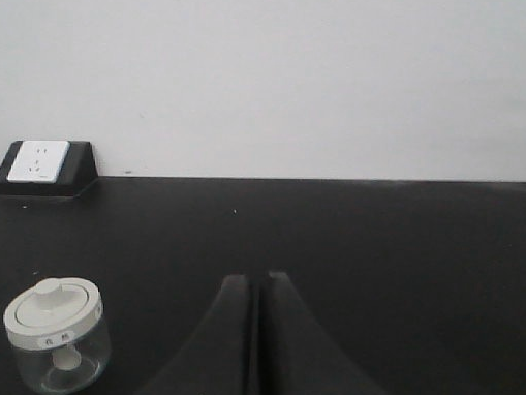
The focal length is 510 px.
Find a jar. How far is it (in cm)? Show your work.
Pixel: (56, 329)
Edge pixels: (44, 279), (72, 391)
Size in pixels = √((72 − 44)² + (391 − 279)²) = 115 px
Real size ≈ 10.4 cm
Distance from the camera = focal length × real size / size in pixels = 510 × 10.4 / 115 = 46.1 cm
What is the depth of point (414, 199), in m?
0.781
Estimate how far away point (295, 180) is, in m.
0.862
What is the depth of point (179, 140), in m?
0.877
